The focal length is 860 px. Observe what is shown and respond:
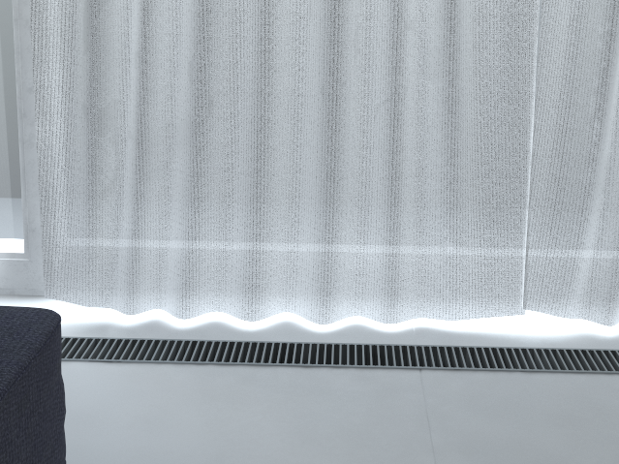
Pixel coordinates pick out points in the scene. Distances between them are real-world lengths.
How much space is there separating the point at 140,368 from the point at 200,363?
121mm

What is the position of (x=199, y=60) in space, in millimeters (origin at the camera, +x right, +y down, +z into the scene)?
(-241, -372, 1842)

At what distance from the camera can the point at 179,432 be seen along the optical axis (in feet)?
5.30

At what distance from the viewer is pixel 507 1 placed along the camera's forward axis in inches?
70.8

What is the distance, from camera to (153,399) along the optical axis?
1724 millimetres

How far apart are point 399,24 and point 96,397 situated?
0.98 m

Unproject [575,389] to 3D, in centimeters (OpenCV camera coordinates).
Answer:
(54, 32, 176)

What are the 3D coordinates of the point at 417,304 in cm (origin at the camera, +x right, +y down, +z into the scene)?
(26, 17, 205)

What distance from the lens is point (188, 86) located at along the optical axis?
1.89m

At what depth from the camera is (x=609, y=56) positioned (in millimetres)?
1785

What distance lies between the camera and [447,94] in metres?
1.84

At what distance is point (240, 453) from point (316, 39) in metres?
0.86

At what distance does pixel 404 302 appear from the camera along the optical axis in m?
2.02

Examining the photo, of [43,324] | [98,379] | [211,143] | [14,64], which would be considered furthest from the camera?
[14,64]

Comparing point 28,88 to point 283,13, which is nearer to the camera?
point 283,13

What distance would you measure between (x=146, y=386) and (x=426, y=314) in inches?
26.4

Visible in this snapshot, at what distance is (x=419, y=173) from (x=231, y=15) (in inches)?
21.9

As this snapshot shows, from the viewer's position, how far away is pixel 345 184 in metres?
1.93

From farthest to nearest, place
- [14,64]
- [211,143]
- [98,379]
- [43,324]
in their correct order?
[14,64]
[211,143]
[98,379]
[43,324]

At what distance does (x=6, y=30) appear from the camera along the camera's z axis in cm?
203

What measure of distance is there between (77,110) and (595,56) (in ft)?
3.78

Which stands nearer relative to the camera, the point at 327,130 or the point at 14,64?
the point at 327,130
